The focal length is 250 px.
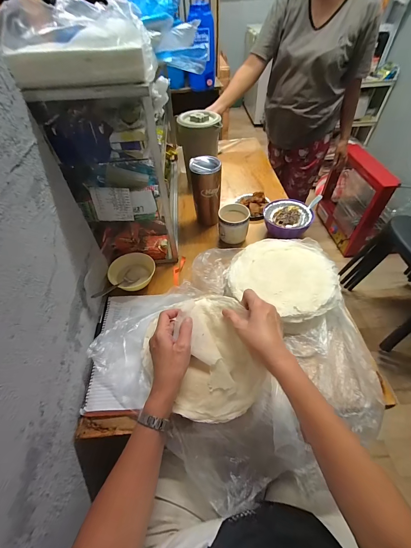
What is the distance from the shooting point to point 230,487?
405mm

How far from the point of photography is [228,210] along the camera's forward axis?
2.288 ft

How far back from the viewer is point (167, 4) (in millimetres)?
469

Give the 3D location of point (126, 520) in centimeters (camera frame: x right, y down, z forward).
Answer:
(-10.7, 33.5, 33.6)

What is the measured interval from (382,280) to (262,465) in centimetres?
147.4

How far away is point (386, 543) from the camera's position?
26.8 cm

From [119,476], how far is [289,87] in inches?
55.52

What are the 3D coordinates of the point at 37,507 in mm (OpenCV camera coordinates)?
(-223, 309, 328)

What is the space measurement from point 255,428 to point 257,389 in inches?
2.72

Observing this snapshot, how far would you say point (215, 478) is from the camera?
0.411 meters

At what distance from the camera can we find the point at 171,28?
48.3 cm

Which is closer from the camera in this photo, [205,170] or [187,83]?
[205,170]

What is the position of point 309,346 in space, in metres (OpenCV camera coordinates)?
(0.207, 0.144, 0.491)

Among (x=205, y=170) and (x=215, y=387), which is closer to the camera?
(x=215, y=387)

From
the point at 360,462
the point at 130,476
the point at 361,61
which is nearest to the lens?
the point at 360,462

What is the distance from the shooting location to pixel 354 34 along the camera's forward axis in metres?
0.925

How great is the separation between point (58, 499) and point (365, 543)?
0.415m

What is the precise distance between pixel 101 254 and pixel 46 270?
21.2 cm

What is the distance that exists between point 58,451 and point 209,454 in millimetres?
241

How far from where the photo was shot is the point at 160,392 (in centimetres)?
38.8

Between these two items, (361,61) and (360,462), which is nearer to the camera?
(360,462)

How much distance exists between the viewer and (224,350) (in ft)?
1.483

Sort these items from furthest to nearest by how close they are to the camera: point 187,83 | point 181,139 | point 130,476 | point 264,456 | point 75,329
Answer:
point 187,83 → point 181,139 → point 75,329 → point 264,456 → point 130,476
